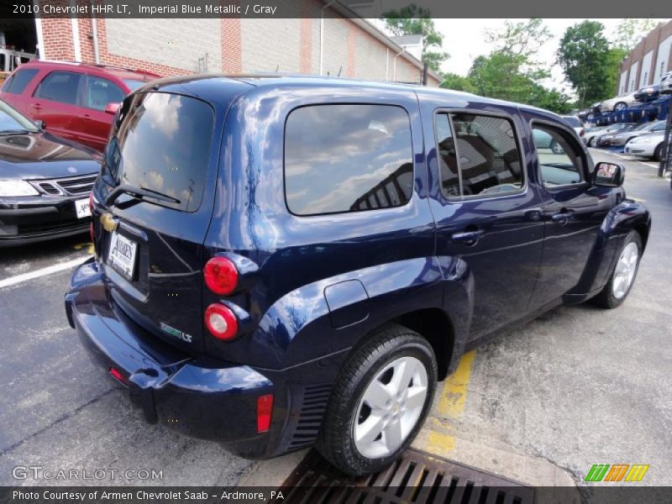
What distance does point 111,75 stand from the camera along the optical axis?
23.4 feet

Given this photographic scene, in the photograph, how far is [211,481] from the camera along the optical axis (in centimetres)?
223

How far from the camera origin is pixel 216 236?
174 cm

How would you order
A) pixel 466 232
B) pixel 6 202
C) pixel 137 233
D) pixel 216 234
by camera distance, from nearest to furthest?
1. pixel 216 234
2. pixel 137 233
3. pixel 466 232
4. pixel 6 202

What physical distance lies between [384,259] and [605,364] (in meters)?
2.31

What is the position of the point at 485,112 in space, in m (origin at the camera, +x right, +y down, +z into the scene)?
(0.86, -0.80, 2.70)

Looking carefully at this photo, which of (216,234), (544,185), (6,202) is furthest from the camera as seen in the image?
(6,202)

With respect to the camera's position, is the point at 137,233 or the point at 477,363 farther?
the point at 477,363

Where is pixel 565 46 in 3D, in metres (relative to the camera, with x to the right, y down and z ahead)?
(33.28, -29.75, 68.31)

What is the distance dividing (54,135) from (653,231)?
867 cm

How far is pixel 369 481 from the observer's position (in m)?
2.28

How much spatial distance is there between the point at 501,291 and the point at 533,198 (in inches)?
24.3

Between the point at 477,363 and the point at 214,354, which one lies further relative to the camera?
the point at 477,363

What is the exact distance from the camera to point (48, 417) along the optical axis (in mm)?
2598

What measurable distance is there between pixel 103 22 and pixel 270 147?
451 inches

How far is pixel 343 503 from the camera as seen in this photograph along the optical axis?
215 centimetres

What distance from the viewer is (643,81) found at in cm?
4756

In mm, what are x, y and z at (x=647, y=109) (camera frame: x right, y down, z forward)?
(17447, -7982, 26438)

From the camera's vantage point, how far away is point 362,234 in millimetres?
1979

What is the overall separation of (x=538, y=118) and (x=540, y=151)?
0.70ft

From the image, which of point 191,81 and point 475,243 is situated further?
point 475,243

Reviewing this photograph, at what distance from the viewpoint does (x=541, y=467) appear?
2.38 metres

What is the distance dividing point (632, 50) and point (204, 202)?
7181cm
